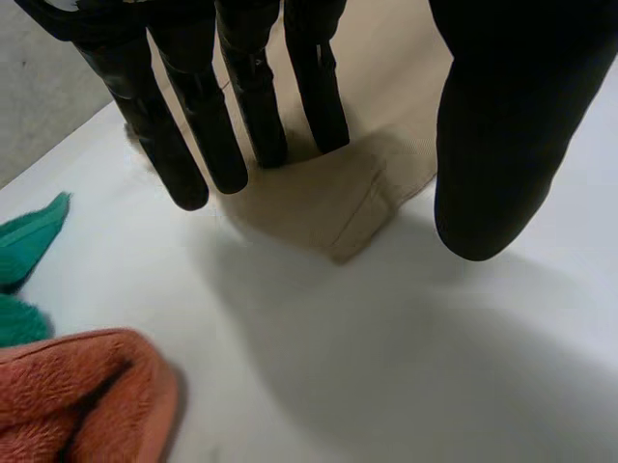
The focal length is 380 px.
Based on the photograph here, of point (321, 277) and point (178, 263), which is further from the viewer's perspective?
point (178, 263)

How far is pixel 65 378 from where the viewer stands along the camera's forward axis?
0.119 m

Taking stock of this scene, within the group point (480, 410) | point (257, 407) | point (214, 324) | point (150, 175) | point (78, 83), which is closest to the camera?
point (480, 410)

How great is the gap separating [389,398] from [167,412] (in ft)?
0.247

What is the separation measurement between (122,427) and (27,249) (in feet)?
0.722

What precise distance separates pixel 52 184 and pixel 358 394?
0.432 m

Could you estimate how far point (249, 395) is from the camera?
0.129m

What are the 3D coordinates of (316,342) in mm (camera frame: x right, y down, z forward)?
(2, 38, 132)

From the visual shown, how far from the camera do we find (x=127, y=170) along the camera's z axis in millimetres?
324

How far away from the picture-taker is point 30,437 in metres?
0.118

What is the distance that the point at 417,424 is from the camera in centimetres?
10.2

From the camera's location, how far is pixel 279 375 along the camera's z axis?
129 millimetres

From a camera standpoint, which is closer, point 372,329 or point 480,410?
point 480,410

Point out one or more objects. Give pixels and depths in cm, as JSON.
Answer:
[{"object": "orange towel", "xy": [78, 395], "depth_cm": 12.3}]

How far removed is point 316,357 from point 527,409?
0.062 m

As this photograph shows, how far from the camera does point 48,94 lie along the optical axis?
530mm

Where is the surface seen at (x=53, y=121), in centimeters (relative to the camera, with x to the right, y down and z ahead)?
(-37.1, -16.5, 54.4)

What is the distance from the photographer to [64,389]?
0.392ft
